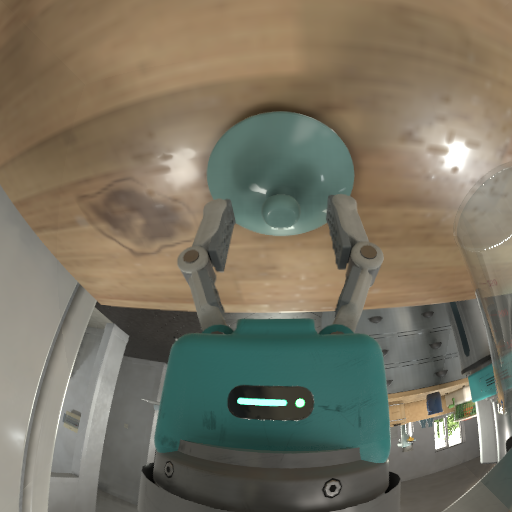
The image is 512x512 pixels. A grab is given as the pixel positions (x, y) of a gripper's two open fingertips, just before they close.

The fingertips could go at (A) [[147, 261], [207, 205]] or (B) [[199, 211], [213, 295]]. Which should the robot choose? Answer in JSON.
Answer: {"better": "B", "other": "slips"}

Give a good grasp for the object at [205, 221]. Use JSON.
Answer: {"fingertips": [[163, 247], [252, 274]]}

